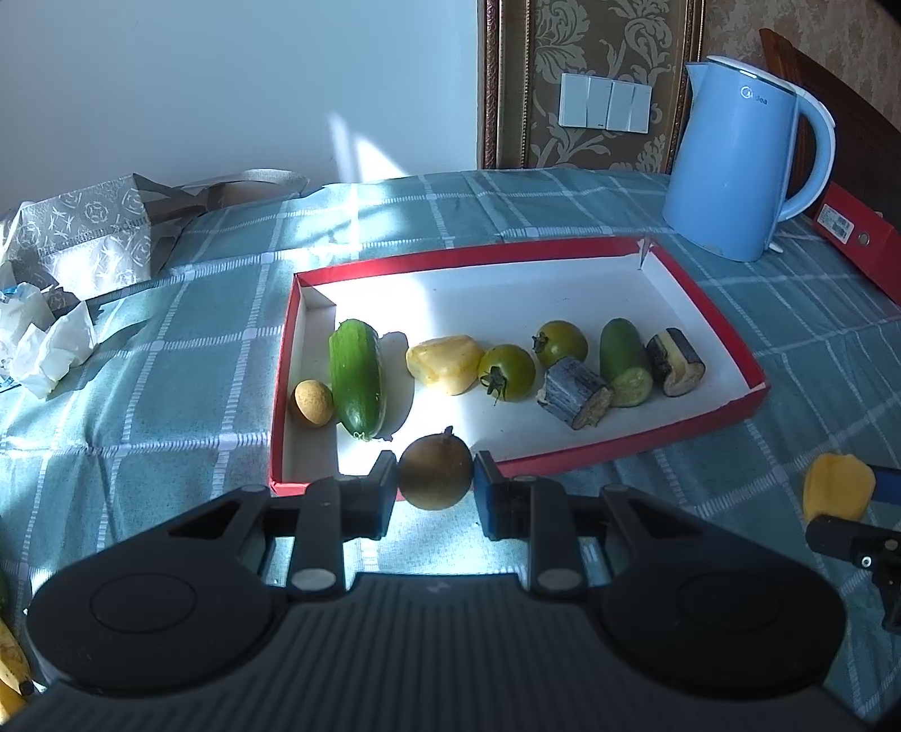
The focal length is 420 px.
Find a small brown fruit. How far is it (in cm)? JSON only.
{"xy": [313, 402], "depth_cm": 23.0}
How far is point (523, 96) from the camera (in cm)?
51.6
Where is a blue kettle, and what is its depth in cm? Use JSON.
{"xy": [738, 158], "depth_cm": 33.1}
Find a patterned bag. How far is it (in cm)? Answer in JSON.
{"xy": [85, 237], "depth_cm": 32.3}
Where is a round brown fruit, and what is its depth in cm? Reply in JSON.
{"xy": [435, 473], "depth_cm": 13.6}
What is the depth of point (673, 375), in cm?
23.8
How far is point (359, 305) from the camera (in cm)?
32.6
